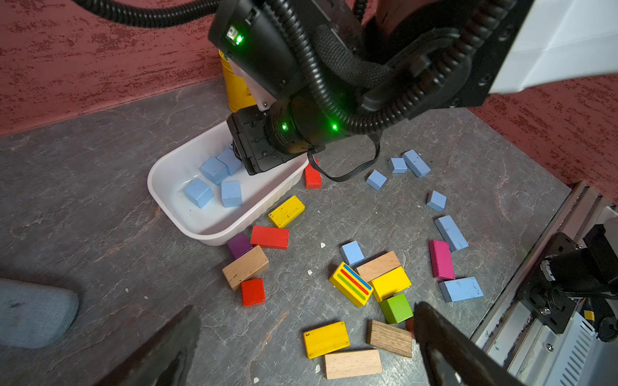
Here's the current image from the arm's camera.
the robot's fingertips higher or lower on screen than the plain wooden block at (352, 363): Higher.
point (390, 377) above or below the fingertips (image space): Below.
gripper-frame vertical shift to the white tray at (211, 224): 121 mm down.
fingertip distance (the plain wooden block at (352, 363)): 255 mm.
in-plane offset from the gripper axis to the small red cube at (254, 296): 70 mm left / 164 mm down.
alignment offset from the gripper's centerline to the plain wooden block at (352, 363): 60 mm right / 229 mm down.
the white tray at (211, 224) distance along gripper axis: 237 mm.
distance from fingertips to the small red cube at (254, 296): 226 mm.
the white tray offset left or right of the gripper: 158 mm left.
